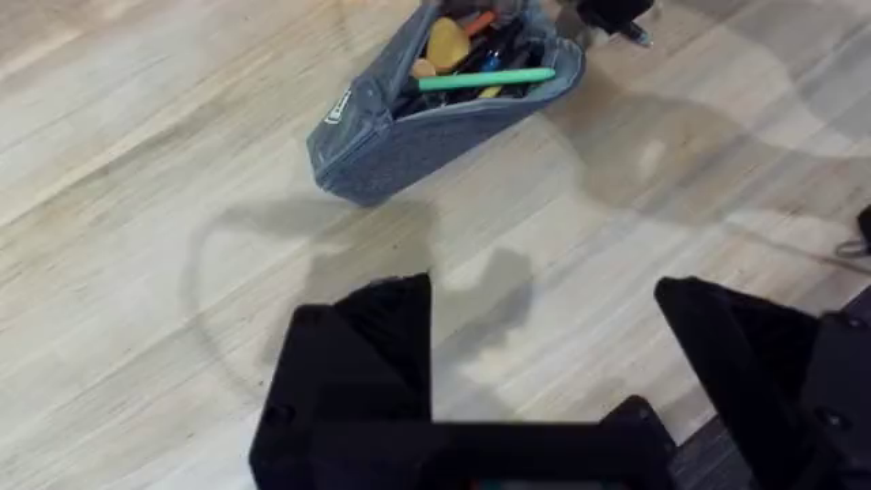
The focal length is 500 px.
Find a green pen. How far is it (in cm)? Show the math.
Location: (487, 78)
Edges: (418, 85), (555, 73)
Size in pixels = √((555 - 418)² + (85 - 73)²) = 138 px
True size ≈ 11.1 cm
Distance from the camera = focal length · true size / size in pixels = 500 · 11.1 / 138 = 40.2 cm
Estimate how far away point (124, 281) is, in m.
0.391
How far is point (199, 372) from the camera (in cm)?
40.1
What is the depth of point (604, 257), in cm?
46.2
